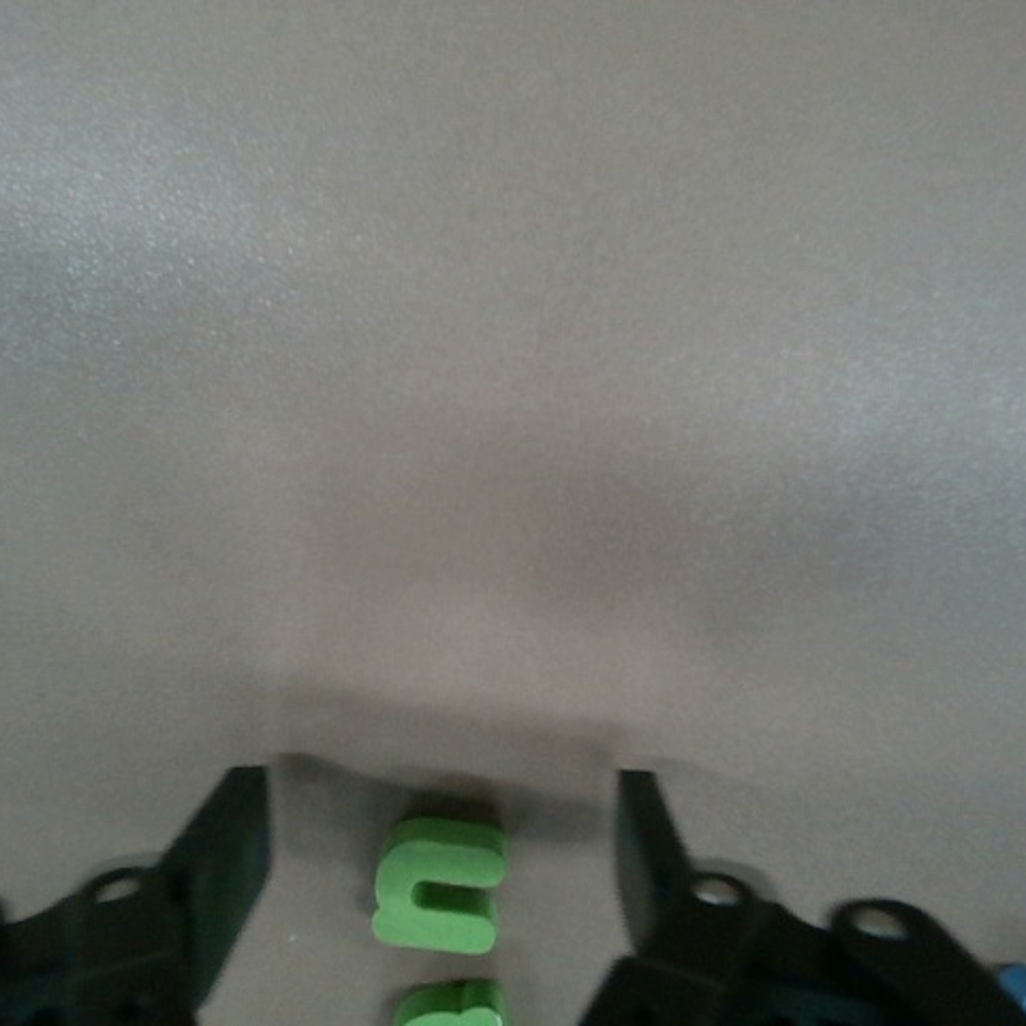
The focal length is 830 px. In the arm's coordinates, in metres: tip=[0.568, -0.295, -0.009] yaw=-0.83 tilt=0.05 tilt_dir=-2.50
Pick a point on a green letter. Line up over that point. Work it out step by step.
Green letter: pixel (439, 883)
Going straight down, the gripper lands at: (440, 835)
Error right in the picture ≈ 0.000 m
Error up in the picture ≈ -0.008 m
Picture right, in the arm's axes = (cos(yaw), sin(yaw)) = (cos(-0.83), sin(-0.83)) = (0.675, -0.738)
Picture up, in the arm's axes = (-sin(yaw), cos(yaw)) = (0.738, 0.675)
Move = error right × picture right + error up × picture up = 0.000 × (0.675, -0.738) + (-0.008) × (0.738, 0.675) = (-0.006, -0.005) m
Goal = tip + move = (0.568, -0.295) + (-0.006, -0.005) = (0.562, -0.300) m
Length of the move = √((-0.006)² + (-0.005)²) = 0.008 m
Lined up to begin with (within 0.02 m)? 0.008 < 0.02, so yes
